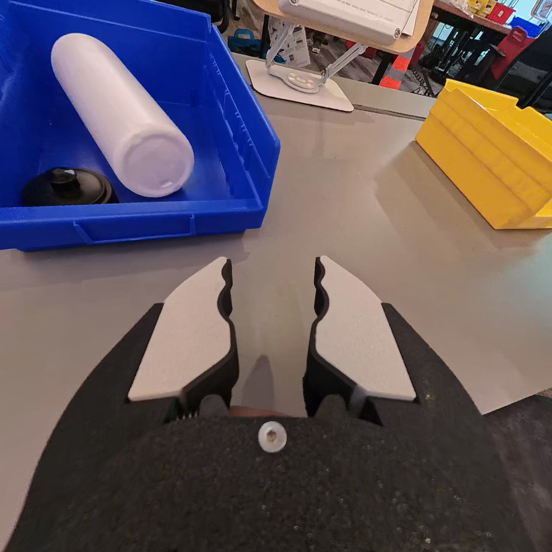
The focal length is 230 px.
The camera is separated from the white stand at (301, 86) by 0.488 m.
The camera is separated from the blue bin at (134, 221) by 0.173 m.
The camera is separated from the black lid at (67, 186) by 0.194 m.
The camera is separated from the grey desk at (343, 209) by 0.316 m.
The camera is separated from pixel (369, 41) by 0.396 m.
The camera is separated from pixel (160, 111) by 0.218 m.
